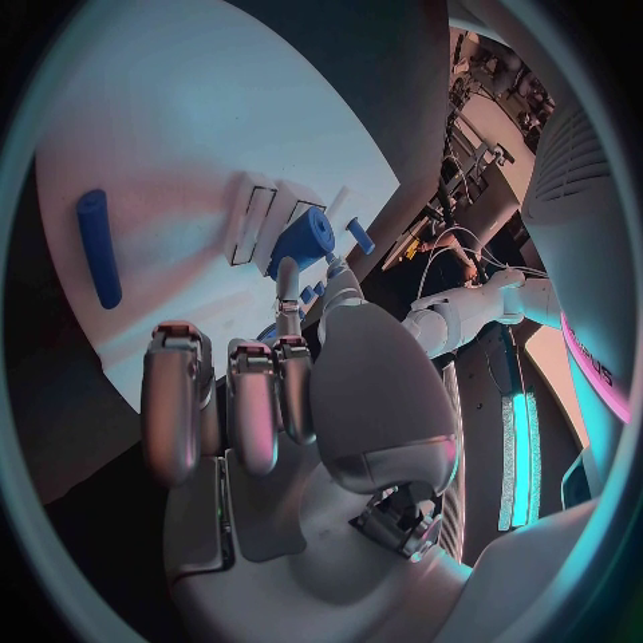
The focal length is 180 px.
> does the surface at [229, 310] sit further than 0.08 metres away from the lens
Yes
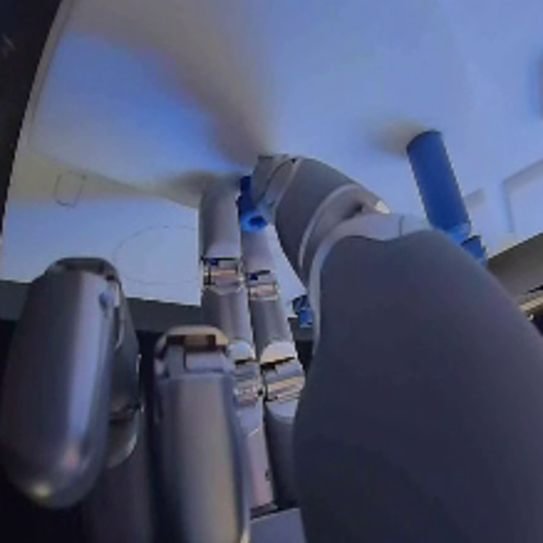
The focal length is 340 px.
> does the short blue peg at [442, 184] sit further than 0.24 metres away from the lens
No
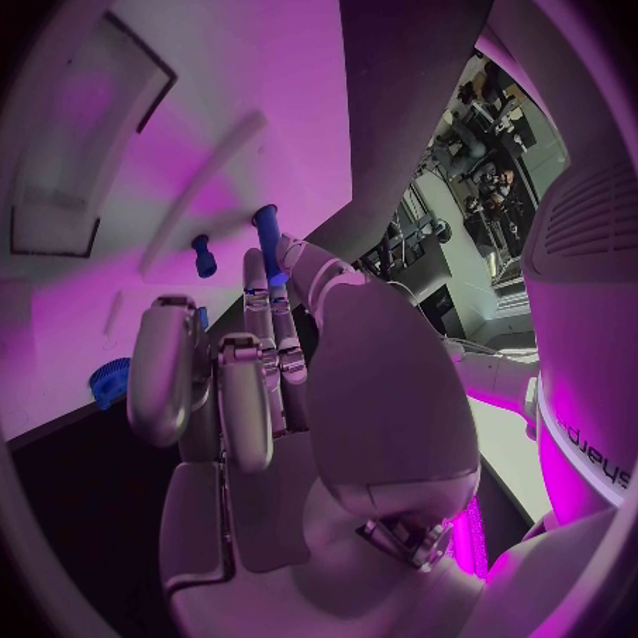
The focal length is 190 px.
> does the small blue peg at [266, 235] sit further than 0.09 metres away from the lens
Yes
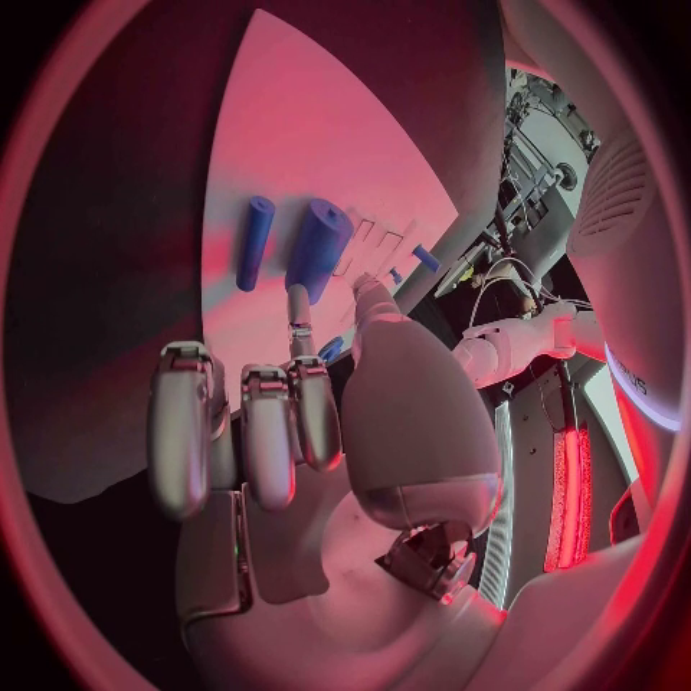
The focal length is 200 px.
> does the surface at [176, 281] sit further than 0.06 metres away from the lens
Yes
